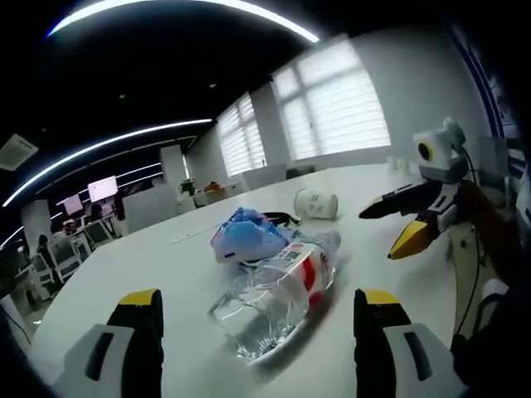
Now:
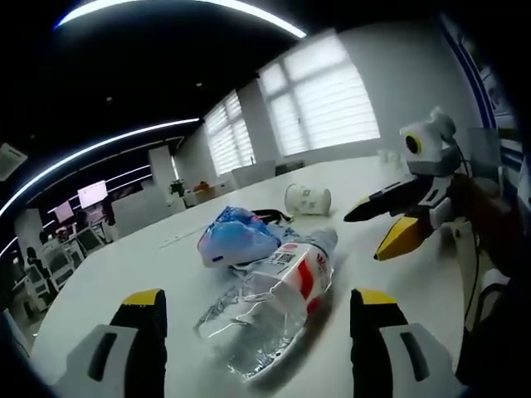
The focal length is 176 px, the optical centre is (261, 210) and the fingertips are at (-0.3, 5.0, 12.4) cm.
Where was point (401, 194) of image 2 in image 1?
[410, 197]
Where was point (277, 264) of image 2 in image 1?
[284, 260]
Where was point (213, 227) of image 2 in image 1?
[227, 226]
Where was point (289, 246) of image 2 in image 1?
[296, 245]
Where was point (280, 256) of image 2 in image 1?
[287, 253]
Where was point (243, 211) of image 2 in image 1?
[254, 213]
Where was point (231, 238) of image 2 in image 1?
[243, 236]
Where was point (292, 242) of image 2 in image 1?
[298, 242]
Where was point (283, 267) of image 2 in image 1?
[289, 262]
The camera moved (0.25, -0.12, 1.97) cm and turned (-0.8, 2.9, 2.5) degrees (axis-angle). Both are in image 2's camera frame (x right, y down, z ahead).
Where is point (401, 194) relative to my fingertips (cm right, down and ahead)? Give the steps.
Match in image 1: (410, 197)
Lens distortion: too large to triangulate
Depth by eye ≈ 18.4 cm
Right of the camera ≈ 19.1 cm
Down from the camera ≈ -2.2 cm
Offset = (right, down, depth) − fingertips = (19.1, -2.2, 18.4) − (-0.3, 5.0, 12.4) = (19.4, -7.2, 6.0) cm
Between the fingers? no
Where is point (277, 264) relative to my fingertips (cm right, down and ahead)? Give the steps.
Match in image 1: (284, 260)
Lens distortion: small
With the camera's turn undone = (284, 260) rotated by (0.8, -2.9, -2.5) degrees = (277, 256)
Shift in y = 256 − 264 = -8 px, too small to triangulate
Depth by eye ≈ 13.2 cm
Right of the camera = (x − centre x) × depth ÷ focal length = (277 − 261) × 13.2 ÷ 176 = 1.2 cm
Down from the camera = (y − centre y) × depth ÷ focal length = (264 − 210) × 13.2 ÷ 176 = 4.0 cm
Offset = (right, down, depth) − fingertips = (1.2, 4.0, 13.2) − (-0.3, 5.0, 12.4) = (1.5, -1.0, 0.8) cm
Between the fingers? maybe
